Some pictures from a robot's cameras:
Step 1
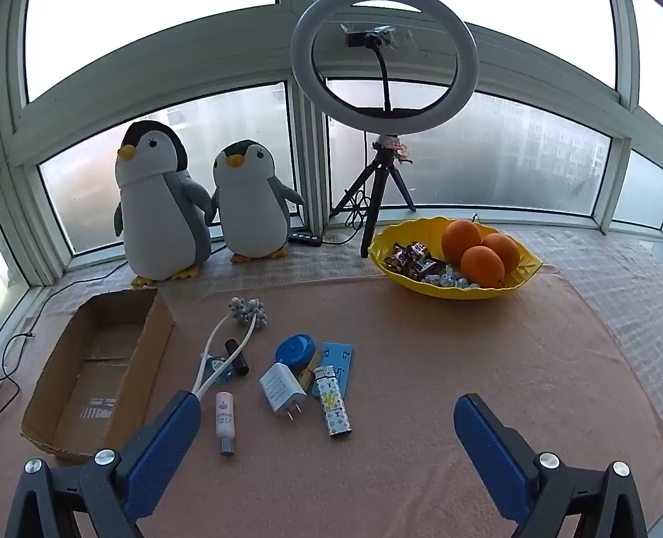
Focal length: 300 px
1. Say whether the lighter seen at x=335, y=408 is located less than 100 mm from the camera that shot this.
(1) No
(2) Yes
(1) No
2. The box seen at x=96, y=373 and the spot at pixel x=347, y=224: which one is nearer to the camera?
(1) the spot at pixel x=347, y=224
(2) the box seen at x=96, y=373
(2) the box seen at x=96, y=373
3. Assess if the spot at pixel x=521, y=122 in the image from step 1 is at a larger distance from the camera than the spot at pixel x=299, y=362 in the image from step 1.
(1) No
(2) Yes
(2) Yes
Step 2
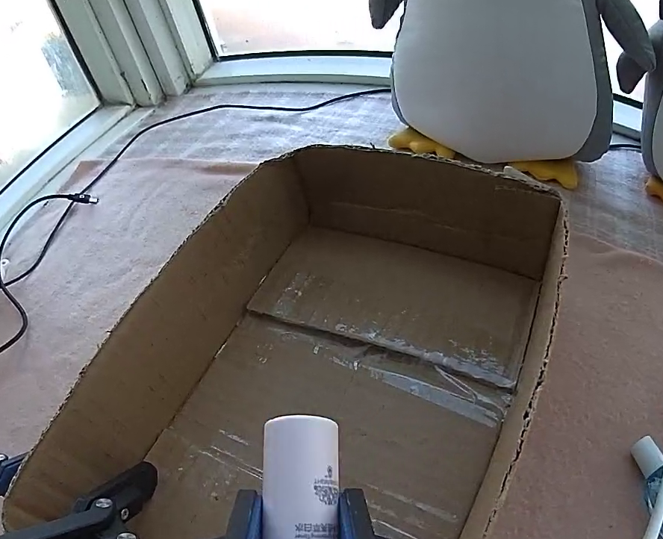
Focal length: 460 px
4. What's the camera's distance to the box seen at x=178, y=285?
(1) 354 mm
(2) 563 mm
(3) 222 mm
(3) 222 mm
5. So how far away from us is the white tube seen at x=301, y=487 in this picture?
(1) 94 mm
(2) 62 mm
(1) 94 mm
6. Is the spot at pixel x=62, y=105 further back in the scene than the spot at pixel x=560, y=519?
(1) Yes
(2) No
(1) Yes
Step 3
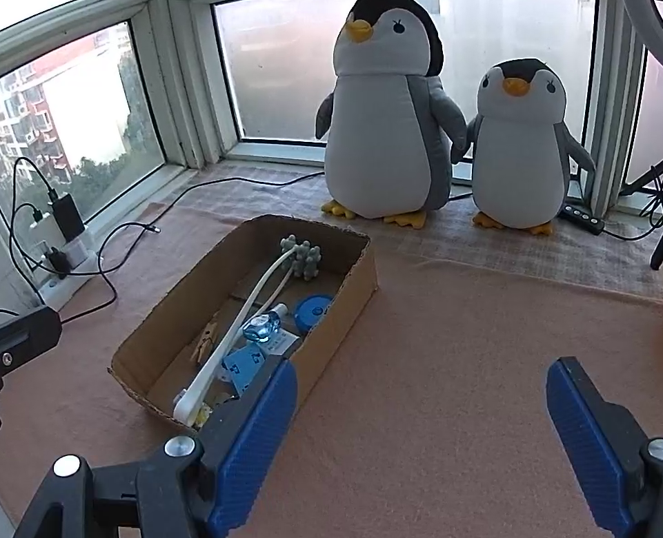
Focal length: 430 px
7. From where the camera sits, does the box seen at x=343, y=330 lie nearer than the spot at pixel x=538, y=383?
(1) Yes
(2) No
(2) No
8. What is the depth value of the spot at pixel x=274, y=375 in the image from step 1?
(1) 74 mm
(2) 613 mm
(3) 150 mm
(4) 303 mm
(4) 303 mm
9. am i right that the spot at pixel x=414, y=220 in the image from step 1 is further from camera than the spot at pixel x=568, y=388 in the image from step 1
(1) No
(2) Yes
(2) Yes
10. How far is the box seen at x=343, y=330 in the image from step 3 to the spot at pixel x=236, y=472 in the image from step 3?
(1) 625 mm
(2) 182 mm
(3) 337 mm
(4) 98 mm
(3) 337 mm
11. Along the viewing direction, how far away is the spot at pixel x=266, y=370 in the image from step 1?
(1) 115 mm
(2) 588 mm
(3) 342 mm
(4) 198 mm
(3) 342 mm
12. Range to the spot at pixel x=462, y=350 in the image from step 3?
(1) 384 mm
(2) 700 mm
(1) 384 mm
